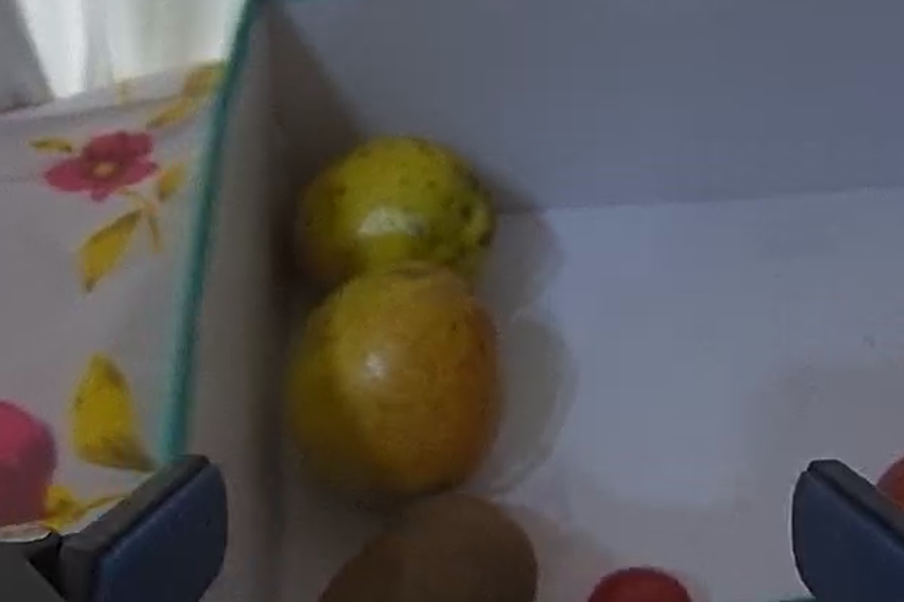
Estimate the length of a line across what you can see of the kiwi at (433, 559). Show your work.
Actual span ≈ 4.7 cm
Edge pixels: (349, 559), (535, 559)
Span in pixels = 535 − 349 = 186 px
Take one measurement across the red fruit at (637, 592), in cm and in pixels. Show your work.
Actual span ≈ 2.6 cm
Edge pixels: (588, 599), (684, 586)
Span in pixels = √((684 − 588)² + (599 − 586)²) = 97 px
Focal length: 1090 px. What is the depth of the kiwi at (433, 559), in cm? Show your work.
Depth = focal length × actual span ÷ span in pixels = 1090 × 4.7 ÷ 186 = 27.5 cm
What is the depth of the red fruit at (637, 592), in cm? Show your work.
Depth = focal length × actual span ÷ span in pixels = 1090 × 2.6 ÷ 97 = 29.2 cm
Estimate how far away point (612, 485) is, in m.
0.306
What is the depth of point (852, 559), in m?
0.115
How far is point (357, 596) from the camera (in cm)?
24.6
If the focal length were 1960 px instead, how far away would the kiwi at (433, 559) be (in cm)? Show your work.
Depth = focal length × actual span ÷ span in pixels = 1960 × 4.7 ÷ 186 = 49.5 cm
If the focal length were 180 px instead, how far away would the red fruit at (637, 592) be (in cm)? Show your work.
Depth = focal length × actual span ÷ span in pixels = 180 × 2.6 ÷ 97 = 4.8 cm
